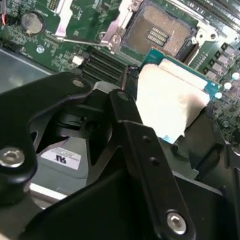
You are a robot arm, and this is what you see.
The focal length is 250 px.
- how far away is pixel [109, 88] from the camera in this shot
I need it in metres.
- approx. 0.128 metres
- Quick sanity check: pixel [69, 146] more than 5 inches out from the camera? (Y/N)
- Y
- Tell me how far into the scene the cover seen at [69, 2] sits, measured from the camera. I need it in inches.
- approx. 7.6 inches
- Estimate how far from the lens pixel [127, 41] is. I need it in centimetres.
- approx. 25.2 centimetres
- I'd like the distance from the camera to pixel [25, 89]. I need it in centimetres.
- approx. 9.2 centimetres
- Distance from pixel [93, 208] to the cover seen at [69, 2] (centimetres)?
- approx. 17.2 centimetres
